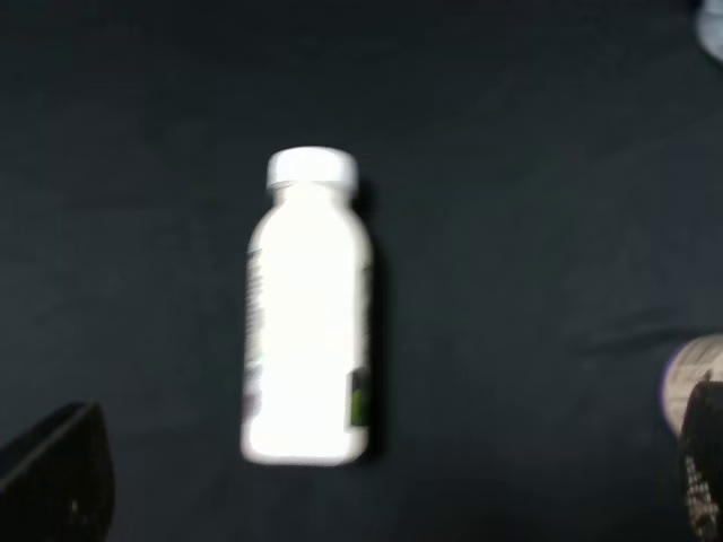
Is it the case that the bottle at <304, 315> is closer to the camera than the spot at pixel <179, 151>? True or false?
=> True.
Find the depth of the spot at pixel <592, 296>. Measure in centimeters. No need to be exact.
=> Close to 38cm.
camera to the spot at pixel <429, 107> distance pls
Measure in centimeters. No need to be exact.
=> Its depth is about 39cm.
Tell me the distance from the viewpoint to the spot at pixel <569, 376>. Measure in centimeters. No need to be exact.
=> I'd say 37cm.
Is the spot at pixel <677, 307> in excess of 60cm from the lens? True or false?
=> False.
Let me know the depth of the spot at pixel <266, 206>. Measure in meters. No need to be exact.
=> Approximately 0.37m.
